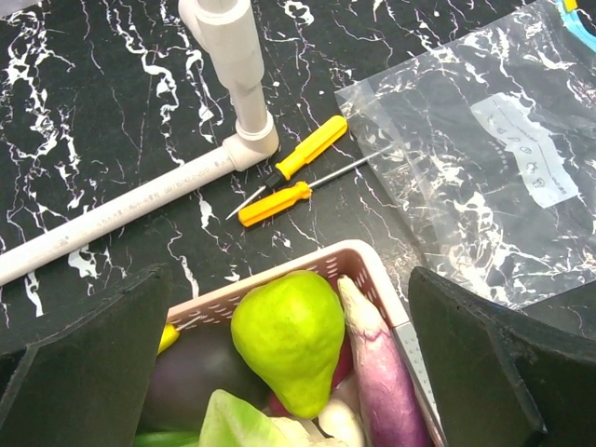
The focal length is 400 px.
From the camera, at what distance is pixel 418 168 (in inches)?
14.86

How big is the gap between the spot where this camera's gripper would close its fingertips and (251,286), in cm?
12.7

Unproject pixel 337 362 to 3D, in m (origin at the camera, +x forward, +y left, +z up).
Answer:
(0.252, -0.025, -0.087)

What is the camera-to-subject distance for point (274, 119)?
40.8 cm

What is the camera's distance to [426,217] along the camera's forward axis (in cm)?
36.2

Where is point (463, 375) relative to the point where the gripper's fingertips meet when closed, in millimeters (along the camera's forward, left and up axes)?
(-46, -46, -20)

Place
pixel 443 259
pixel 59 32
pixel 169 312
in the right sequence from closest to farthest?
pixel 169 312 → pixel 443 259 → pixel 59 32

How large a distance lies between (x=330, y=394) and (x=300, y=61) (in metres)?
0.329

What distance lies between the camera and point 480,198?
363 millimetres

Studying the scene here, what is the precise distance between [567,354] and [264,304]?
0.190 meters

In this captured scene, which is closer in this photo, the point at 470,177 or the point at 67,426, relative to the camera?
the point at 67,426

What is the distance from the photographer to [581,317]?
0.324m

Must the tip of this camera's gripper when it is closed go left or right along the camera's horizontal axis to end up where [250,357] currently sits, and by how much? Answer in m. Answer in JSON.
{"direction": "left", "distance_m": 0.025}

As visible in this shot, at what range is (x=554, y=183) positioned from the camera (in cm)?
36.1

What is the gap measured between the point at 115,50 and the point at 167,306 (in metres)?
0.413

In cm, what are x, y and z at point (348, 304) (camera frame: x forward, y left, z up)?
(25.8, -3.2, -5.2)

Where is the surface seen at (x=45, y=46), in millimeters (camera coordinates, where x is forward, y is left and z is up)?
(466, 296, 208)

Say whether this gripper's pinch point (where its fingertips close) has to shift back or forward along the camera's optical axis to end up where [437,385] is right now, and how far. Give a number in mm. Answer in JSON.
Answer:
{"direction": "back", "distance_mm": 28}

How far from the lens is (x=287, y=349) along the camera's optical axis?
23.0 cm

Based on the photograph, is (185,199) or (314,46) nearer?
(185,199)

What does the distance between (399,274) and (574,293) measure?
143 mm

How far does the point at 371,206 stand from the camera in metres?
0.370

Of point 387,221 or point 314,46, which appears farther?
point 314,46

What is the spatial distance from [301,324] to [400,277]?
145 mm

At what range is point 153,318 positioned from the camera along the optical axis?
0.431ft

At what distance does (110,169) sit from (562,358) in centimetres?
42.1

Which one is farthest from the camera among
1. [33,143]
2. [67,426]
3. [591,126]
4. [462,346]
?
[33,143]
